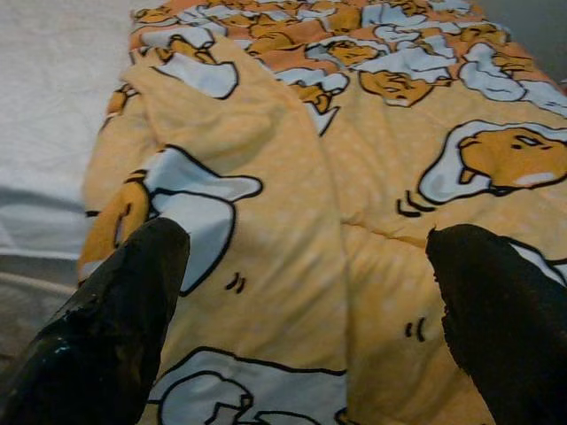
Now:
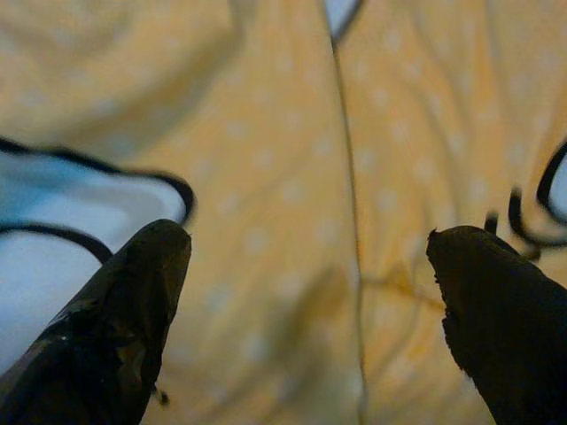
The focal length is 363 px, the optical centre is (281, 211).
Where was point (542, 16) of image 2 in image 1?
[412, 131]
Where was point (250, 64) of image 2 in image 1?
[281, 141]
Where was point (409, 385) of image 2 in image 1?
[368, 259]
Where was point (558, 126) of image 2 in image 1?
[422, 167]
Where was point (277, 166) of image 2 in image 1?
[299, 176]
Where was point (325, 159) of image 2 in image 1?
[321, 176]
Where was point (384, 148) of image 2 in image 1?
[347, 173]
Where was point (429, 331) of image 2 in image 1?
[375, 239]
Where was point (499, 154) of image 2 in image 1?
[398, 176]
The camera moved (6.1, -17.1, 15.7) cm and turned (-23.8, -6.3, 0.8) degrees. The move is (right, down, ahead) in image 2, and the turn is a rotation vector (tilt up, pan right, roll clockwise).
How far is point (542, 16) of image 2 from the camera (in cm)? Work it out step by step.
Same point in image 1: (412, 131)
Lens distortion: small
With the camera's turn undone = (412, 131) rotated by (23.8, 6.3, -0.8) degrees = (492, -69)
Parallax in y = -69 - 16 = -85 px
Pixels from centre = -69 - 211 = -280 px
Depth = (focal length * move down - pixels from centre * move ahead) / parallax = (363 * (-17.1) - (-280) * 15.7) / (-85) = (-6207.3 - (-4396)) / (-85) = -1811.3 / (-85) = 21.3 cm
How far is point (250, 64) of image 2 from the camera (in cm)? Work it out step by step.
Same point in image 1: (281, 141)
Lens distortion: small
With the camera's turn undone = (281, 141) rotated by (23.8, 6.3, -0.8) degrees = (323, -42)
Parallax in y = -42 - 64 = -106 px
Pixels from centre = -42 - 211 = -253 px
Depth = (focal length * move down - pixels from centre * move ahead) / parallax = (363 * (-17.1) - (-253) * 15.7) / (-106) = (-6207.3 - (-3972.1)) / (-106) = -2235.2 / (-106) = 21.1 cm
